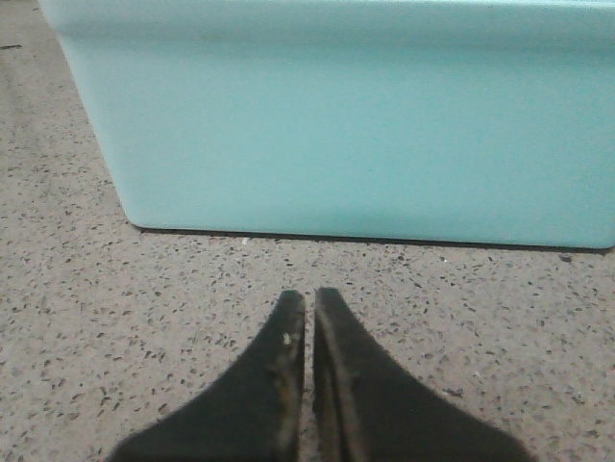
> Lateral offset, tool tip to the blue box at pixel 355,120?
1.8 centimeters right
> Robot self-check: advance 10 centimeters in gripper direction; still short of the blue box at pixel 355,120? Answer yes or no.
No
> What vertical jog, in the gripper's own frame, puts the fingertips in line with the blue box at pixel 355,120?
4.3 centimeters up
